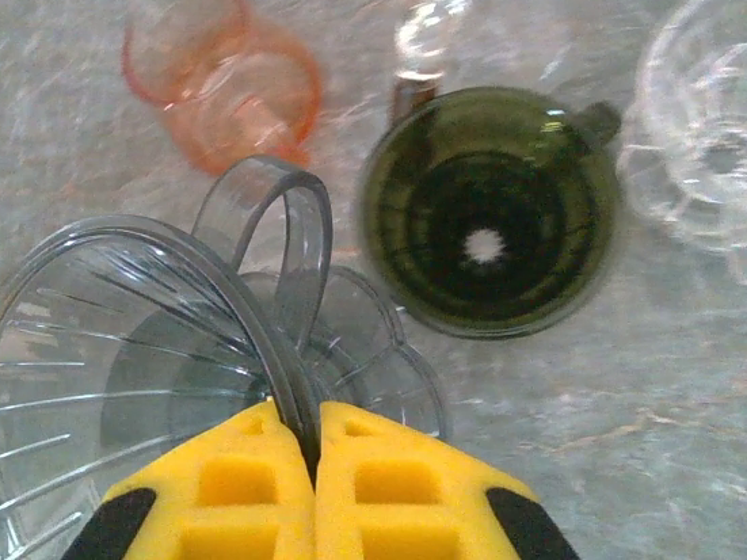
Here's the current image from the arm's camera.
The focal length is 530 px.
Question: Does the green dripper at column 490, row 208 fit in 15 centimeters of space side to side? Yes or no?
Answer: Yes.

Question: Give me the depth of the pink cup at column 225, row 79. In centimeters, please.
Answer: 36.7 centimeters, roughly.

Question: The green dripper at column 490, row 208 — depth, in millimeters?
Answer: I'd say 280 millimeters.

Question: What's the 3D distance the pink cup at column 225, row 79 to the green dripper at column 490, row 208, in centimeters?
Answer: The distance is about 20.1 centimeters.

